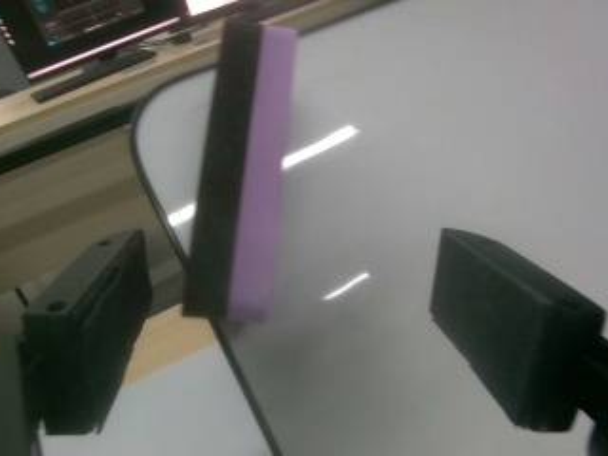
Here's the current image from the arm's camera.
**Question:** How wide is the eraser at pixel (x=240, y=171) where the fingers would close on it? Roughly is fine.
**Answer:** Something like 3 centimeters.

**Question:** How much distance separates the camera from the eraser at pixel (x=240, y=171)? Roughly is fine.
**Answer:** The camera is 14 centimeters from the eraser at pixel (x=240, y=171).

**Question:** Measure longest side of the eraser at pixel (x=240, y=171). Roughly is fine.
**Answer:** It's about 11 centimeters long.

